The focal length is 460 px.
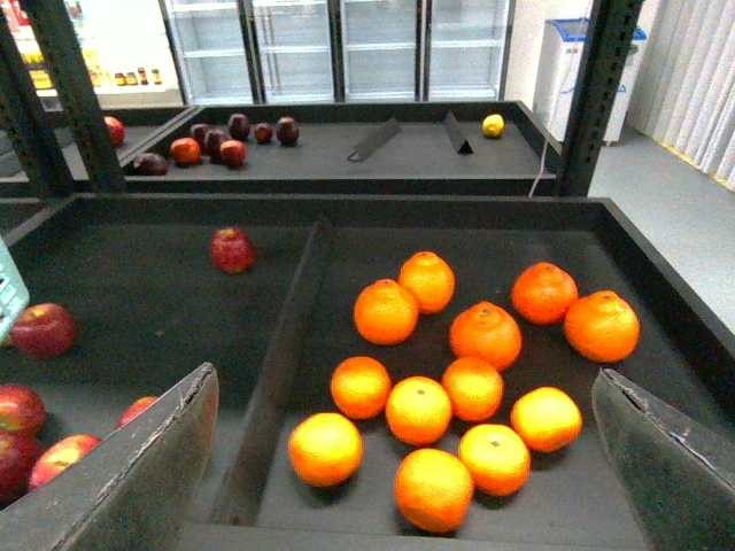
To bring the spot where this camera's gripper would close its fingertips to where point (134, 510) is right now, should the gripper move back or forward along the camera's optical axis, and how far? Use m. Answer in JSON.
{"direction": "back", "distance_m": 0.030}

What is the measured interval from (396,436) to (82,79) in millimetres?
1001

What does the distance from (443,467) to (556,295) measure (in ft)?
1.16

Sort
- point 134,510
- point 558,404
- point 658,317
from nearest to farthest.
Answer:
point 134,510 → point 558,404 → point 658,317

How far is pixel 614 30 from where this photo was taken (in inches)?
31.60

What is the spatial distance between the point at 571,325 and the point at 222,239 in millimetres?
611

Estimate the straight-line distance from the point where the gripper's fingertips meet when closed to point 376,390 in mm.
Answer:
475

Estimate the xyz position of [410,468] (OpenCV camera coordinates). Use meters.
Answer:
(0.042, 0.187, 0.454)

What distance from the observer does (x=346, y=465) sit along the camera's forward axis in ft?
1.59

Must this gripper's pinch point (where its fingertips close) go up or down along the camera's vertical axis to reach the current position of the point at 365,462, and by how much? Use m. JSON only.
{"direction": "down", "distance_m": 0.187}

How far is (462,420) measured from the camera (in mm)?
560

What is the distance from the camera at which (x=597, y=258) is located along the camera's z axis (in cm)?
88.0

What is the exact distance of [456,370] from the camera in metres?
0.57

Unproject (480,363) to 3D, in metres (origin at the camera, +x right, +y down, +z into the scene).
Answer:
(0.143, 0.104, 0.579)

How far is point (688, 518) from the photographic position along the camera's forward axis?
7.4cm

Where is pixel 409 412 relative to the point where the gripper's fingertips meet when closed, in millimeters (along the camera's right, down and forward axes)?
(39, 126, 416)

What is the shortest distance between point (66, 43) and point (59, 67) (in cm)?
5.0

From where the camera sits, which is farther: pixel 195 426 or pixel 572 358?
pixel 572 358

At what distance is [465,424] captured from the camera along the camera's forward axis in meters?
0.56

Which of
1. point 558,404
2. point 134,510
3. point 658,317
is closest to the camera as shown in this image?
point 134,510

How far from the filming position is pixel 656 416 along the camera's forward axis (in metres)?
0.08

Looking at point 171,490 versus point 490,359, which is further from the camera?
point 490,359

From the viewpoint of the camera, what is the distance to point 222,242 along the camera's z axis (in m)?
0.84

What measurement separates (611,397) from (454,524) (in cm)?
39.9

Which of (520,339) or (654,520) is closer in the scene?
(654,520)

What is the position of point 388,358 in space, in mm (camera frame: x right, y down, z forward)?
(31, 115, 677)

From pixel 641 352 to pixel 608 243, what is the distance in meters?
0.30
